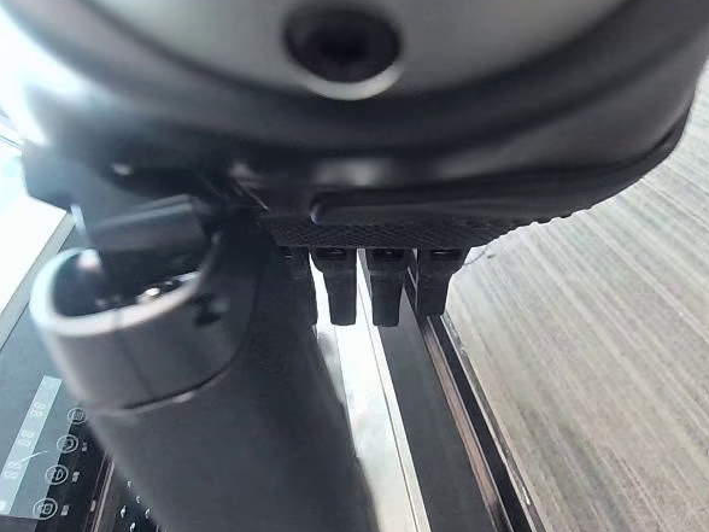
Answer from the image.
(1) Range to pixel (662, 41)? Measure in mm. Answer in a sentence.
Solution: Pixel (662, 41) sits 43 mm from the camera.
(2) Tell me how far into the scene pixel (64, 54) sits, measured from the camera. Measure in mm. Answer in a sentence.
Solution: From the viewpoint of this photo, pixel (64, 54) is 44 mm away.
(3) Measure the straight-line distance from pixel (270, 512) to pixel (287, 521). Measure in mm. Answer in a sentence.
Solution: From pixel (270, 512) to pixel (287, 521) it is 5 mm.
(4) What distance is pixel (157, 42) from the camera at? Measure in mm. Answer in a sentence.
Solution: The distance from the camera to pixel (157, 42) comes out to 43 mm.
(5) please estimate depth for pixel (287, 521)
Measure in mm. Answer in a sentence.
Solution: The estimated depth of pixel (287, 521) from the camera is 69 mm.
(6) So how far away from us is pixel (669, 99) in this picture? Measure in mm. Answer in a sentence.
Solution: The camera is separated from pixel (669, 99) by 49 mm.
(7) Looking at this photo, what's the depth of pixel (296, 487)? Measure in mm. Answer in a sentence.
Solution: In camera coordinates, pixel (296, 487) has a depth of 68 mm.
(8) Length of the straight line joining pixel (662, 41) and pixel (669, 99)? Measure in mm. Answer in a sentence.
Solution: The distance of pixel (662, 41) from pixel (669, 99) is about 10 mm.
